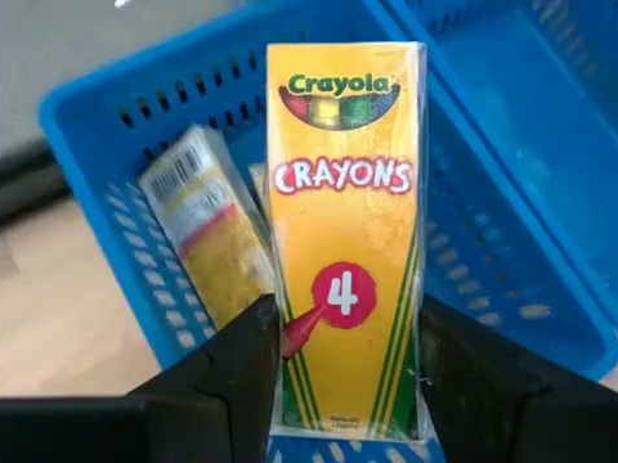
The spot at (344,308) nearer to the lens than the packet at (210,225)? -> yes
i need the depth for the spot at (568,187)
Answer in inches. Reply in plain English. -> Seen from the camera, the spot at (568,187) lies at a depth of 7.4 inches.
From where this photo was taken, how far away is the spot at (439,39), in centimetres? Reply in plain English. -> The distance between the lens and the spot at (439,39) is 19.6 centimetres.
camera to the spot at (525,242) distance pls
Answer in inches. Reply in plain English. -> Looking through the camera, the spot at (525,242) is about 5.1 inches away.
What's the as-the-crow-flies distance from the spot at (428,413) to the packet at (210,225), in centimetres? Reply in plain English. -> The direct distance between the spot at (428,413) and the packet at (210,225) works out to 9.6 centimetres.
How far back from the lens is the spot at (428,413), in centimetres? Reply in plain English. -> The z-distance from the camera to the spot at (428,413) is 9.5 centimetres.
